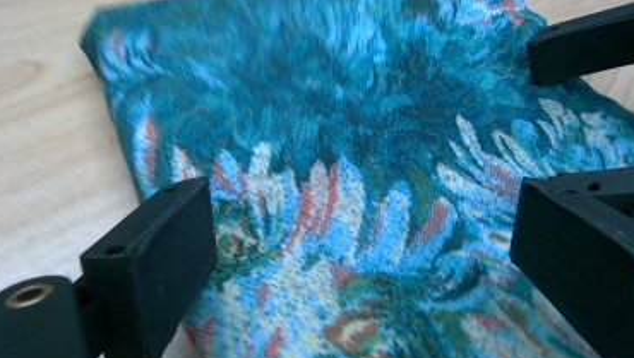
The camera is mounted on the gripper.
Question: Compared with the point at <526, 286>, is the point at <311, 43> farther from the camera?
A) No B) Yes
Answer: B) Yes

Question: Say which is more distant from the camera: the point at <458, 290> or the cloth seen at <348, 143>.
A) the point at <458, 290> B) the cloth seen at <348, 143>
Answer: B) the cloth seen at <348, 143>

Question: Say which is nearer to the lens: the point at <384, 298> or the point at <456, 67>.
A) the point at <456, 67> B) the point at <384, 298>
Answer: B) the point at <384, 298>

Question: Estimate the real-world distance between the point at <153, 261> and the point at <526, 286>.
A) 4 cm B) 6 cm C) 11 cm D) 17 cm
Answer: C) 11 cm

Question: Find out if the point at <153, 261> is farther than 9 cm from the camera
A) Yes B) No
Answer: B) No

